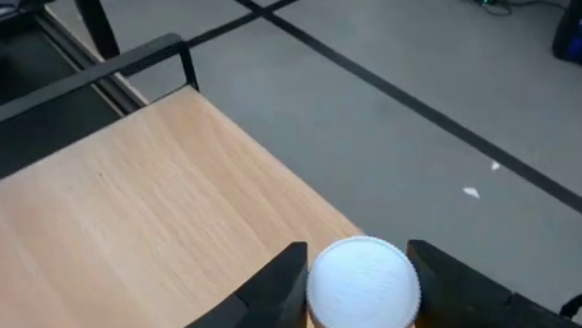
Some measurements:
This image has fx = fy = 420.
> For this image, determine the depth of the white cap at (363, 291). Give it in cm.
9.3 centimetres
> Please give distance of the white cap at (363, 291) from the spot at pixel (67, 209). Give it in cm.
15.6 centimetres
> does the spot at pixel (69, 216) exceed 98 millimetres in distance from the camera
yes
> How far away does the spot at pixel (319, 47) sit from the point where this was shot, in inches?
79.9 inches
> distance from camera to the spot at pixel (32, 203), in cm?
19.7 centimetres
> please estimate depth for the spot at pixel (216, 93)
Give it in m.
1.822 metres
